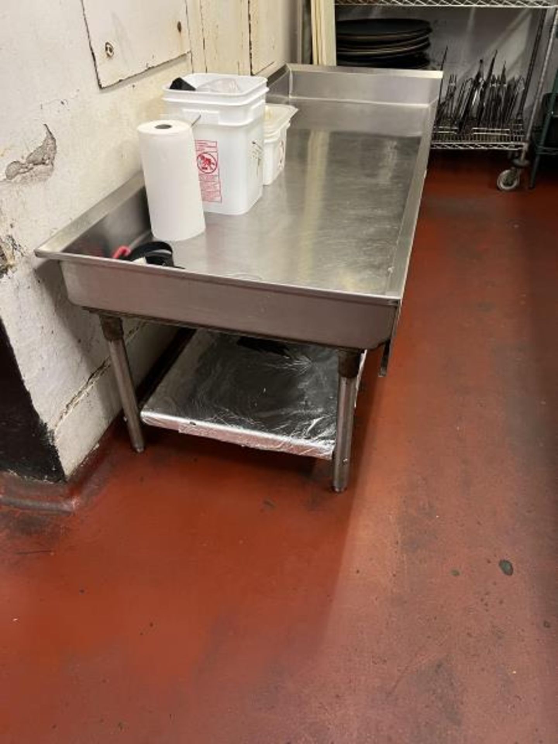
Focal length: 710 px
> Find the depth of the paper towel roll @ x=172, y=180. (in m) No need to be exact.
1.63
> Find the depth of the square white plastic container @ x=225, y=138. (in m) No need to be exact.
1.69
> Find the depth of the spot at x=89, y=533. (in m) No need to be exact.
1.84
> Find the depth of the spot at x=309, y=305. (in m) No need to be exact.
1.47
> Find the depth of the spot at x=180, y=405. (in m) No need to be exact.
1.95
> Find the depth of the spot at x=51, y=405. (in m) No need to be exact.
1.75
